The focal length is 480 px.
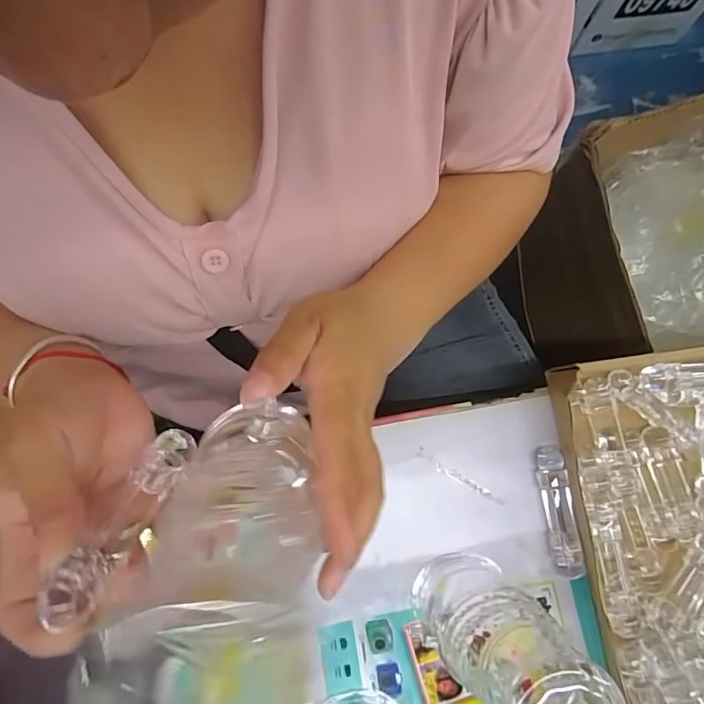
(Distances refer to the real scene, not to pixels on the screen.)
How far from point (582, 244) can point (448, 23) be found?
0.435m

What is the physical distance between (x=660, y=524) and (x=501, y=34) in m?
0.362

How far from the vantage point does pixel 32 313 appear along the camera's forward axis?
11.32 inches

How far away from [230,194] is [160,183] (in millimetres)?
36

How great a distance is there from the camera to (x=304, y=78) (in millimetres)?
221

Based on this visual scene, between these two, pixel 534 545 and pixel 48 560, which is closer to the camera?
pixel 48 560

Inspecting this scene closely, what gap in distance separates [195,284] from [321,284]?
7.7 cm

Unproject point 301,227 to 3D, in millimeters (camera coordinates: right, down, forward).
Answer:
(-28, -70, 271)

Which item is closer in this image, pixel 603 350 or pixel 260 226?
pixel 260 226

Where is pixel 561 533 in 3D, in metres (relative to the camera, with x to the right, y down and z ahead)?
(0.162, 0.141, 0.374)

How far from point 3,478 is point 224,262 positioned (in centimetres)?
14.7

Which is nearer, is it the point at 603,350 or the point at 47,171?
the point at 47,171

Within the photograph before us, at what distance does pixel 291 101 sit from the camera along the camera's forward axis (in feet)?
0.741

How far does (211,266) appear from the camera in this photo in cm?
27.4

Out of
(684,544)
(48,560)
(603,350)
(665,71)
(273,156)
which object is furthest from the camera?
(665,71)

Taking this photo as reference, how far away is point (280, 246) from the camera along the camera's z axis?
0.276m

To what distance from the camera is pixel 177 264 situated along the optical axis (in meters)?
0.267

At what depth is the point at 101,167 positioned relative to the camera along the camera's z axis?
8.93 inches

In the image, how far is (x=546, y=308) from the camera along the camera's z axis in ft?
2.115

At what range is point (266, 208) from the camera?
257mm

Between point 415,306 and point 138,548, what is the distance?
7.69 inches

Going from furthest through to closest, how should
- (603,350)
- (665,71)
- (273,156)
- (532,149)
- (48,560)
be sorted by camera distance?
(665,71), (603,350), (532,149), (273,156), (48,560)

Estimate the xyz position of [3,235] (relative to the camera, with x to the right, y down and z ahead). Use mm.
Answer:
(-172, -58, 238)
